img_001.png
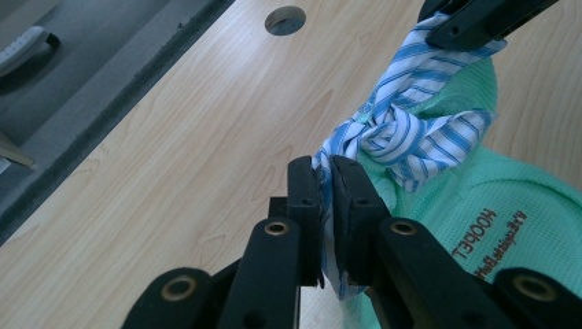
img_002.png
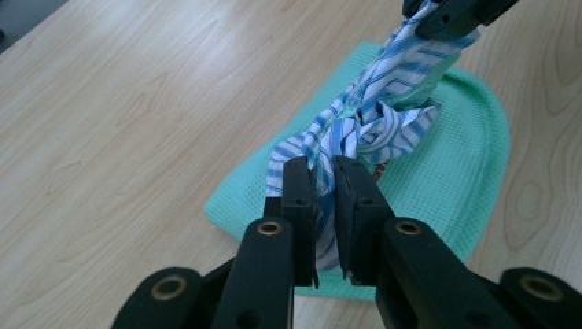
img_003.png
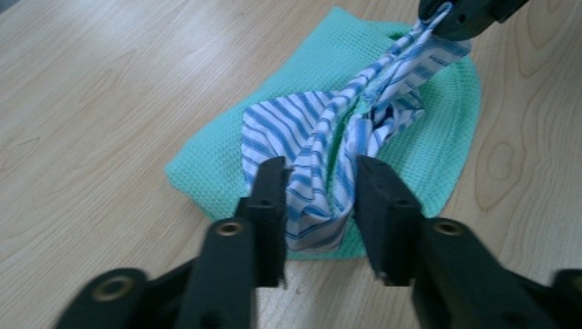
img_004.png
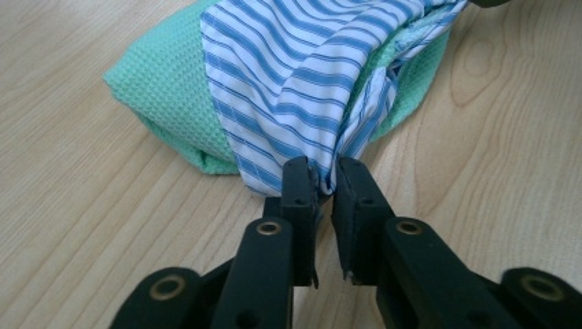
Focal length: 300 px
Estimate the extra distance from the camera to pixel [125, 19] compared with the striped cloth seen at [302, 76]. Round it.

0.09 meters

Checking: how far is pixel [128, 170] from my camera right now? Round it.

0.14 meters

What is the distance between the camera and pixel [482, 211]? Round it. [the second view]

0.17 meters

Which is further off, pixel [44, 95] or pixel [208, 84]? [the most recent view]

pixel [44, 95]

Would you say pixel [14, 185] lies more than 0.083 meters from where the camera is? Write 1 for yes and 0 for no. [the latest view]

1

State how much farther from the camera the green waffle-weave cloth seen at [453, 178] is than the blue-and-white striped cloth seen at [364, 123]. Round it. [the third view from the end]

0.07 meters

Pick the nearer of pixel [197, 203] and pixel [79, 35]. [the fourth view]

pixel [197, 203]

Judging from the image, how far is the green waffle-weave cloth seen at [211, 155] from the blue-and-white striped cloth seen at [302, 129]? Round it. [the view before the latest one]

0.05 meters

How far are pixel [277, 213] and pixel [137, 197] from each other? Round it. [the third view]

0.14 meters

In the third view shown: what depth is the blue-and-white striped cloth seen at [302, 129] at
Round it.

0.15 meters

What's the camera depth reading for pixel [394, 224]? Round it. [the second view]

0.07 meters

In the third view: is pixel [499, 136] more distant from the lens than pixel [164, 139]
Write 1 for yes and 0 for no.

0

